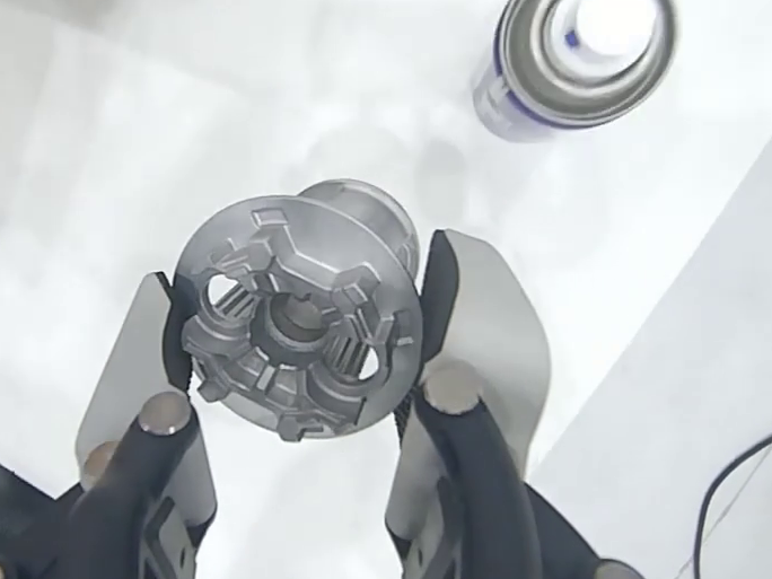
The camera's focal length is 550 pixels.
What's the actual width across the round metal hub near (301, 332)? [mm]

approximately 48 millimeters

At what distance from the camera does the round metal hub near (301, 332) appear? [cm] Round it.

approximately 12 centimeters

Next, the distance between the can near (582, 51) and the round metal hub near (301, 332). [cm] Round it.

approximately 9 centimeters

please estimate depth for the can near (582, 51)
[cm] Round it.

approximately 12 centimeters

